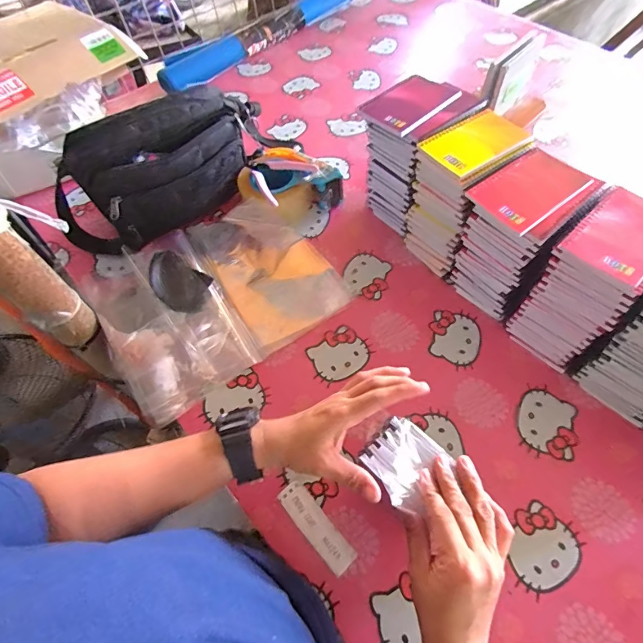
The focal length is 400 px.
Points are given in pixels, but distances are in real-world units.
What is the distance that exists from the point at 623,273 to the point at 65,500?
1.814 ft

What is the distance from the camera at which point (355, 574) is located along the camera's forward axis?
1.390 feet

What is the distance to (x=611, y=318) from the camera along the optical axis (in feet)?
1.404

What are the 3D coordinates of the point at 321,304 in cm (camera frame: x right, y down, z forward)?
(0.1, -2.6, 59.1)

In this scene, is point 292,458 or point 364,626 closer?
point 292,458

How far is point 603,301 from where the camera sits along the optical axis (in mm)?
423

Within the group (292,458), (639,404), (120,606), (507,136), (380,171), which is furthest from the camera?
(380,171)

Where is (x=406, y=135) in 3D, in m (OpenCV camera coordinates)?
(0.115, -0.250, 0.533)

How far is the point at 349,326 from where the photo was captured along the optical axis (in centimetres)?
57.7

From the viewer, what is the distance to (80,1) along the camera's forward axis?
110.1 cm

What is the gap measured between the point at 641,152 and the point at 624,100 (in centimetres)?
18.1

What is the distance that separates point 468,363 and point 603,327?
16.0cm

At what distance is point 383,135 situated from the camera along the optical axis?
1.869ft

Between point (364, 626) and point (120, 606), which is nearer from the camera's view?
point (120, 606)

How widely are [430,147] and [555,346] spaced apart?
30.6 centimetres

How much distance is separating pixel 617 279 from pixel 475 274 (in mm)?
175

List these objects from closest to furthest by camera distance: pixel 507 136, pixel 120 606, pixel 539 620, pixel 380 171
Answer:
pixel 120 606, pixel 539 620, pixel 507 136, pixel 380 171

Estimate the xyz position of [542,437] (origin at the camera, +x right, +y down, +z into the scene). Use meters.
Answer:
(0.274, 0.144, 0.483)

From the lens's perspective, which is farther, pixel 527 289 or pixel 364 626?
pixel 527 289

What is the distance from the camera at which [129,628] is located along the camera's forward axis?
7.42 inches

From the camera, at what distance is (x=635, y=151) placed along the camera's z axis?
765mm

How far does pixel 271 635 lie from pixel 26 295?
0.451 metres

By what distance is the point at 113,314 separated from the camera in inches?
23.69
